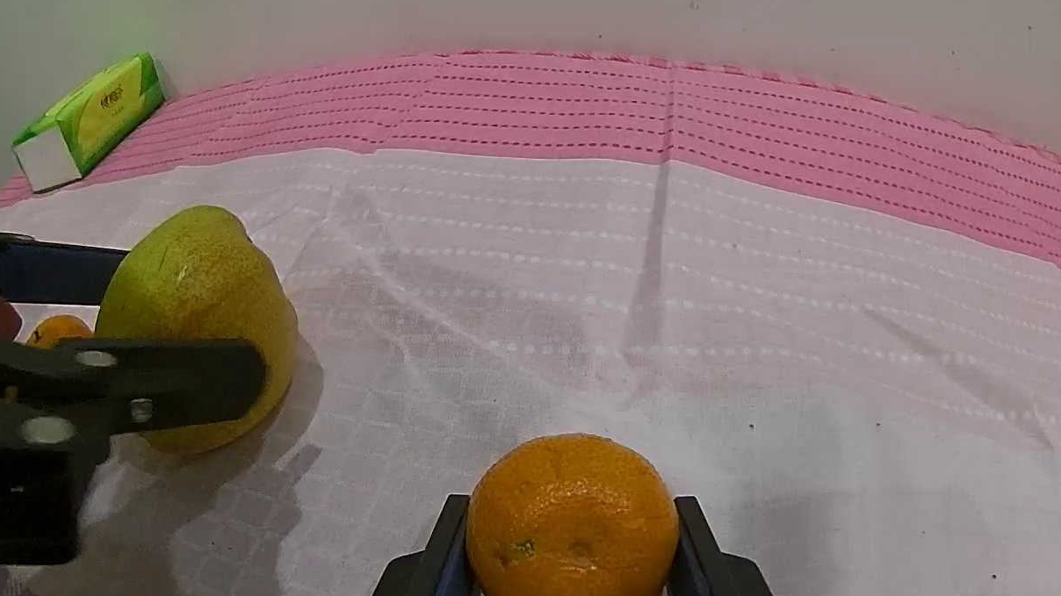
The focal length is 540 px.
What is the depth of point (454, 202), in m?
0.211
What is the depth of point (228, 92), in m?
0.334
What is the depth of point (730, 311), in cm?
16.9
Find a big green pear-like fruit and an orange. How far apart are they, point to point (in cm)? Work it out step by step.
Big green pear-like fruit: at (195, 280), depth ≈ 10.2 cm
Orange: at (571, 521), depth ≈ 9.5 cm
Gap across the image ≈ 10.0 cm
Depth gap = 10.2 - 9.5 = 0.7 cm
Total distance = sqrt(gap across the image^2 + depth gap^2) = sqrt(10.0^2 + 0.7^2) = 10.0 cm
